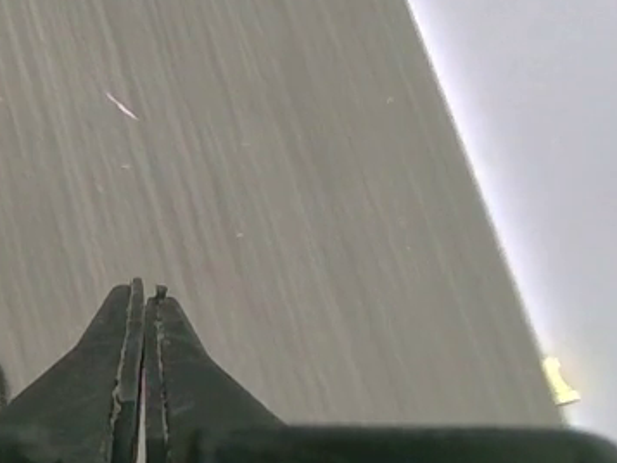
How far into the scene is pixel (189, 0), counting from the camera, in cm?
53.4 cm
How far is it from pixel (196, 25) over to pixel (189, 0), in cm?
2.0 cm
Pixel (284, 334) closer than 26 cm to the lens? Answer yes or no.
no
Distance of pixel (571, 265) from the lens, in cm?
65.7 cm
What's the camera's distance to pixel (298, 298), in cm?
50.8 cm
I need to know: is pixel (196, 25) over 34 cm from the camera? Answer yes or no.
yes
